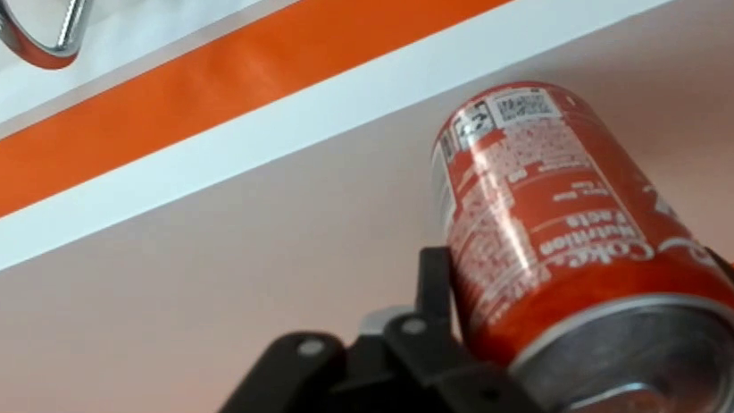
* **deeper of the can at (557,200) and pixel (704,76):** Pixel (704,76)
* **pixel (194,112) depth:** 64 cm
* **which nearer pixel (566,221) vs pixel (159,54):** Pixel (566,221)
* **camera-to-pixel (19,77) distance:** 79 cm
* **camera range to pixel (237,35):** 67 cm
